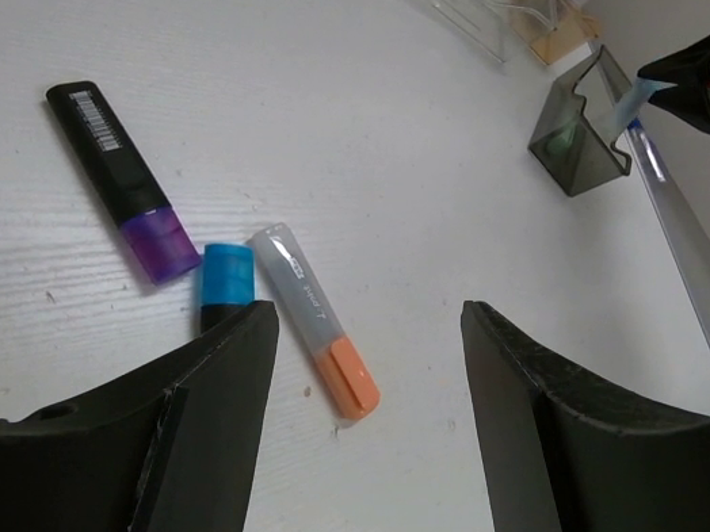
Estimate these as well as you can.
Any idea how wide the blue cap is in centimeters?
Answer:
2.4 cm
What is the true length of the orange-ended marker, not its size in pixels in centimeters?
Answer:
11.7 cm
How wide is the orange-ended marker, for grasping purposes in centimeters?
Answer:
2.1 cm
